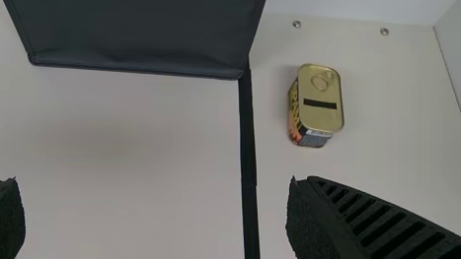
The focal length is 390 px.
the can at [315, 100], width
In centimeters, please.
6.5 centimeters
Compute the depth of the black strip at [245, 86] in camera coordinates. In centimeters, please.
54.0 centimeters
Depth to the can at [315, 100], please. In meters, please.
0.481 meters
